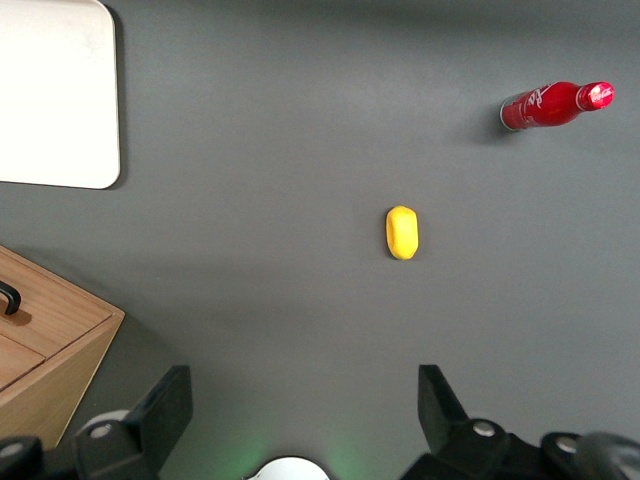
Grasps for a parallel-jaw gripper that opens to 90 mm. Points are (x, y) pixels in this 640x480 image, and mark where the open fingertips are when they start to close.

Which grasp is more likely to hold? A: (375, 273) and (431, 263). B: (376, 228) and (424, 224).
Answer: B

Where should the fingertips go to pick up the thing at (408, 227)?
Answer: [[379, 232], [421, 230]]

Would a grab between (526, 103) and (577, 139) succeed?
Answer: No

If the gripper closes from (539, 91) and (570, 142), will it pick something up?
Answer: No

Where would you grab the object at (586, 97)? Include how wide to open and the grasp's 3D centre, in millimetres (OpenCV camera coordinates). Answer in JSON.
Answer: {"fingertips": [[574, 76], [577, 124]], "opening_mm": 51, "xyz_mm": [280, -156, 425]}

